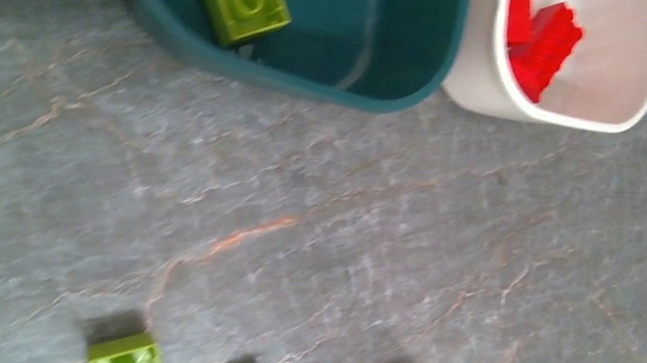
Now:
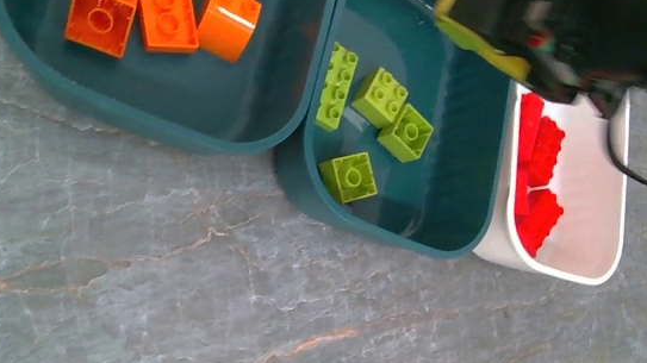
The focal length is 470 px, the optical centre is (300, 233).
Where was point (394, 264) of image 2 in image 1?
[344, 127]
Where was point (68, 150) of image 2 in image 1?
out of view
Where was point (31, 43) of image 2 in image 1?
out of view
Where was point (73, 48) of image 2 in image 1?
out of view
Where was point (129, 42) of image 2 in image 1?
out of view
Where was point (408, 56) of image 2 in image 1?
out of view
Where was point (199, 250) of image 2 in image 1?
[43, 132]
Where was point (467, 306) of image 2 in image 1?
[448, 174]
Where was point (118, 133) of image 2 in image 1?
out of view
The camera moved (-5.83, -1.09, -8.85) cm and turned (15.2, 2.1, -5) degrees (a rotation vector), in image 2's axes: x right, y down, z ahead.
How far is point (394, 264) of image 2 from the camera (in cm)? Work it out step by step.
Same point in image 1: (344, 127)
Lens distortion: small
Without the rotation = (344, 127) rotated by (-15.2, -2.1, 5) degrees = (329, 257)
Parallax in x = 329 − 394 = -65 px
Pixels from centre = 329 − 300 = 29 px
Depth = (focal length × move right − pixels from centre × move ahead) ÷ parallax = (470 × (-5.83) − 29 × (-8.85)) ÷ (-65) = (-2740.1 − (-256.65)) ÷ (-65) = -2483.45 ÷ (-65) = 38.2 cm
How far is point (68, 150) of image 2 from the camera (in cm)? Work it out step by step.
Same point in image 1: out of view, so can't triangulate
Depth by eye ≈ 26.9 cm
